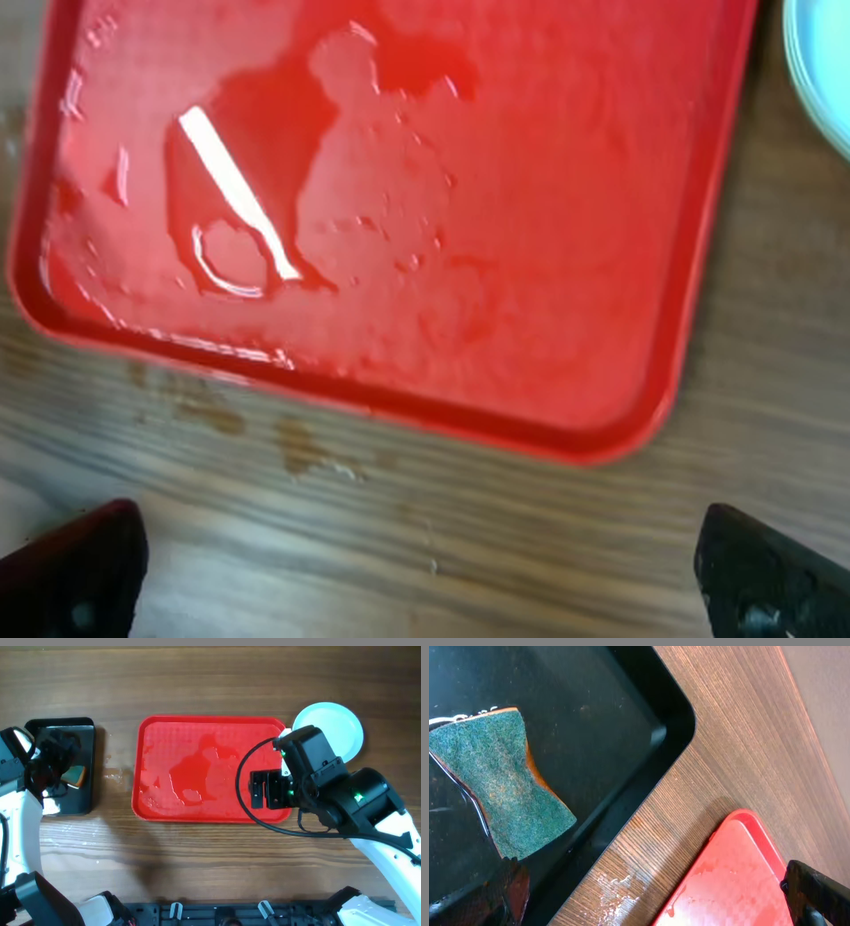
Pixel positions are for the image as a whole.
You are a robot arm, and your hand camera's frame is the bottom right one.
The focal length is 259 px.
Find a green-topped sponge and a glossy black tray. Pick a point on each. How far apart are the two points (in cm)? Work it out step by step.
Green-topped sponge: at (500, 783), depth: about 15.4 cm
Glossy black tray: at (623, 711), depth: about 23.2 cm
Difference in the image plane: about 9.1 cm
Depth difference = 23.2 - 15.4 = 7.8 cm
Total distance = sqrt(difference in the image plane^2 + depth difference^2) = sqrt(9.1^2 + 7.8^2) = 12.0 cm
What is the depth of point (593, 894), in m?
0.22
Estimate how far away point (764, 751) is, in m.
0.36
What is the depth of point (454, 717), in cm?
16.4
